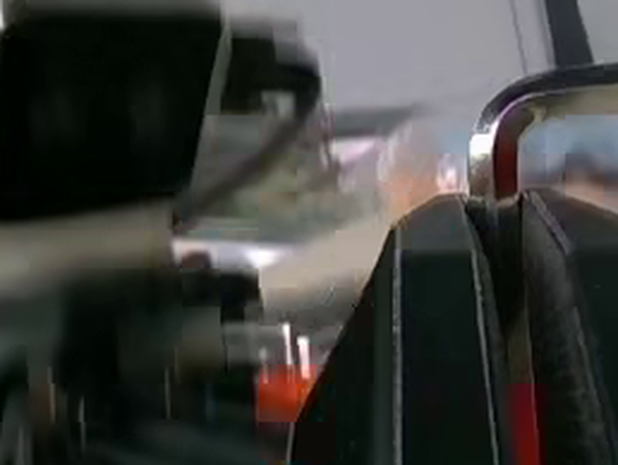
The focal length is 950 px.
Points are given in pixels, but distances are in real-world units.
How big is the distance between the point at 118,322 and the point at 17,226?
0.085 feet

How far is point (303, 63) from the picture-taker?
191mm

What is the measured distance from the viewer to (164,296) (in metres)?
0.152

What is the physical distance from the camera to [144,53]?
0.498ft

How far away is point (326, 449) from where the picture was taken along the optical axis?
0.065 meters

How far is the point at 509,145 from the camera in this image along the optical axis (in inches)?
3.96

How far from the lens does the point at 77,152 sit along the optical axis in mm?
155

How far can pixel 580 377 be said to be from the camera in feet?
0.221

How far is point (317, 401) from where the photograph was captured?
7.1 centimetres

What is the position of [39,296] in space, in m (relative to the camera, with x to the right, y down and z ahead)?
(-0.041, 0.010, 0.151)

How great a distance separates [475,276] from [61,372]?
0.275 ft

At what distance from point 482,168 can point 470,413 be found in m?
0.046

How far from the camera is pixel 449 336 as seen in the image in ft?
0.226

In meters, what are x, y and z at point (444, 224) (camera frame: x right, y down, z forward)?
(0.012, -0.001, 0.085)

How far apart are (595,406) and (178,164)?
0.374 ft

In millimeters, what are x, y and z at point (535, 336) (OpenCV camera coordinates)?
(19, 9, 80)
